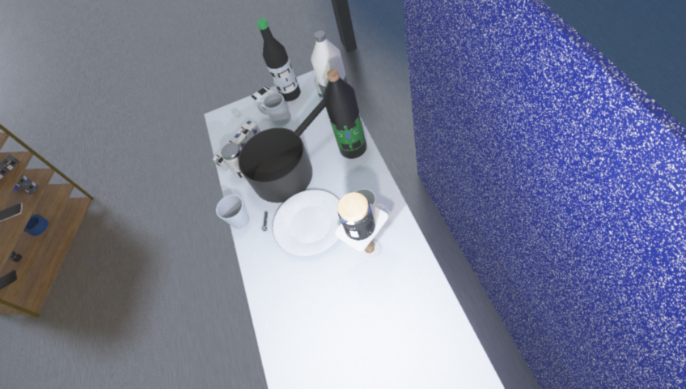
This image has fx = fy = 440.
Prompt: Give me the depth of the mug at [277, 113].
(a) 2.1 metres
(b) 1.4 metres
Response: b

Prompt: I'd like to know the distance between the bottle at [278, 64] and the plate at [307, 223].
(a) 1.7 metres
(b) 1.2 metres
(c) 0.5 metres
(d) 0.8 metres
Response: c

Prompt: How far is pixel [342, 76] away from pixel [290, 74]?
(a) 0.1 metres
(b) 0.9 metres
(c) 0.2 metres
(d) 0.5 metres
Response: c

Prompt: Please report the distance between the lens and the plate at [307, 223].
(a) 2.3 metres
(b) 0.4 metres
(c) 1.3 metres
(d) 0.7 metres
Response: c

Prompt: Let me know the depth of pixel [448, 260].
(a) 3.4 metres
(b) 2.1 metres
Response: b

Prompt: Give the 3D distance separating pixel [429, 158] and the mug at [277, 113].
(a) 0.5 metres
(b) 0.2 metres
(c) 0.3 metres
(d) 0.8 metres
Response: d

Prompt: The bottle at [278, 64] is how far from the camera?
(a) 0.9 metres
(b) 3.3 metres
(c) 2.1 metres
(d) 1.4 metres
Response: d

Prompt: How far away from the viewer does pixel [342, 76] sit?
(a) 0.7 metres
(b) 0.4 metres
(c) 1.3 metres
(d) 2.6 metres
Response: c

